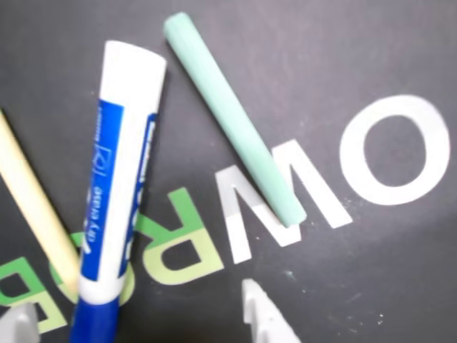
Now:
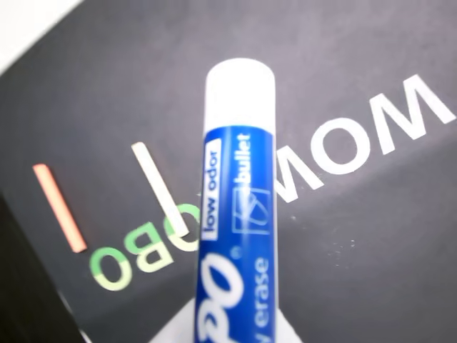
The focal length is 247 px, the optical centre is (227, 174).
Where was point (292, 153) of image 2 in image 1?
[302, 155]
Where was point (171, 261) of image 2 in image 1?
[64, 323]
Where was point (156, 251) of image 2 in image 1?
[37, 305]
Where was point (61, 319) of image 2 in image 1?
out of view
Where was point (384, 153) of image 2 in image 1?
out of view
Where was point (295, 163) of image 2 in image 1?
[304, 176]
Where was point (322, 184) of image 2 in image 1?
[349, 219]
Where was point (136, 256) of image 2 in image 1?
[7, 309]
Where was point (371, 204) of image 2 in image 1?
[426, 259]
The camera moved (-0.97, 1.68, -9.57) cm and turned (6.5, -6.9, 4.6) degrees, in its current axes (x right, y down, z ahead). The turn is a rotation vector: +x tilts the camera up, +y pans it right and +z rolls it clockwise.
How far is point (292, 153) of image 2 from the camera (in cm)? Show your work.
In image 1: (302, 155)
Lens distortion: small
Without the rotation = (302, 155) rotated by (-6.5, 6.9, -4.6) degrees = (335, 175)
Disparity in x = 335 − 292 = 43 px
Pixels from centre = 335 − 227 = 108 px
Depth = (focal length × move right − pixels from centre × move ahead) / disparity = (247 × (-0.97) − 108 × (-9.57)) / 43 = (-239.59 − (-1033.56)) / 43 = 793.97 / 43 = 18.5 cm
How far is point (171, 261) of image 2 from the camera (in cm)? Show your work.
In image 1: (64, 323)
Lens distortion: small
Without the rotation = (64, 323) rotated by (-6.5, 6.9, -4.6) degrees = (106, 364)
Disparity in y = 364 − 261 = 103 px
Pixels from centre = 364 − 174 = 190 px
Depth = (focal length × move down − pixels from centre × move ahead) / disparity = (247 × 1.68 − 190 × (-9.57)) / 103 = (414.96 − (-1818.3)) / 103 = 2233.26 / 103 = 21.7 cm
